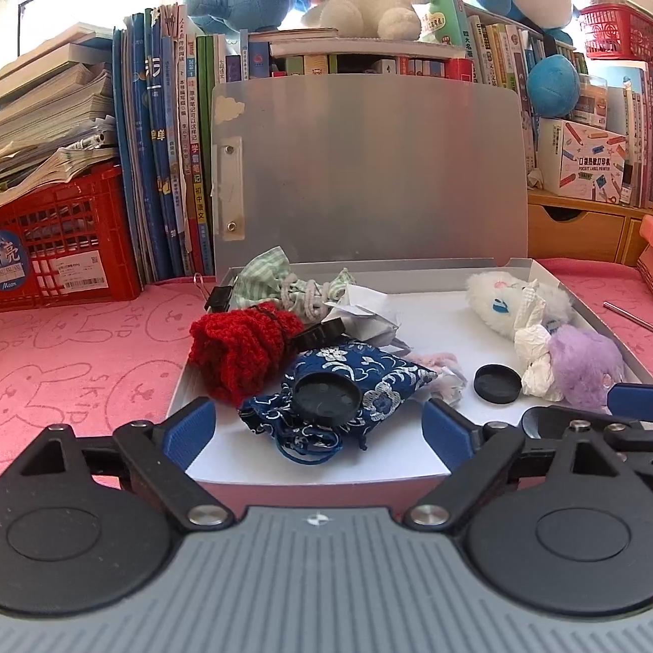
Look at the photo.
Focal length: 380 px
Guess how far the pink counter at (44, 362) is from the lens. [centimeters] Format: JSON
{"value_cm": 25.9}
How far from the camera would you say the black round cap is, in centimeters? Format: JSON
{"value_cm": 18.1}
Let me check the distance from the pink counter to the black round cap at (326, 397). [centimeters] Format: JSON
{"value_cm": 25.4}
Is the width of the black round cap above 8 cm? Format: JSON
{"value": false}
